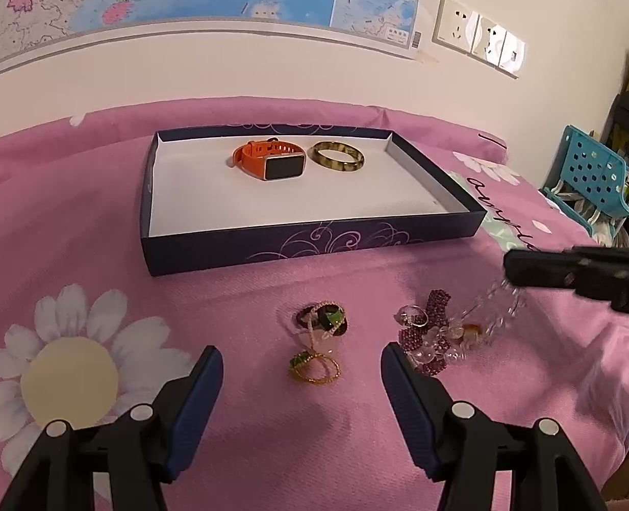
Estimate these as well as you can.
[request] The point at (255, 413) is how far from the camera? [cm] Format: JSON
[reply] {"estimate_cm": 13.4}
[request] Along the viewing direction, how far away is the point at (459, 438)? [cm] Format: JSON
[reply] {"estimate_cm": 6.5}
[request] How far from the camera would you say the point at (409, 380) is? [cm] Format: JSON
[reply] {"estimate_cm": 9.0}
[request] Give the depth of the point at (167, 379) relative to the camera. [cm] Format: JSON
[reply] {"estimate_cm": 13.7}
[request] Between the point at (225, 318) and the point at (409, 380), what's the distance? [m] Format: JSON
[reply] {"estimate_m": 0.115}
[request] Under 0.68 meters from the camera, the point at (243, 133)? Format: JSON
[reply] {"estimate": true}
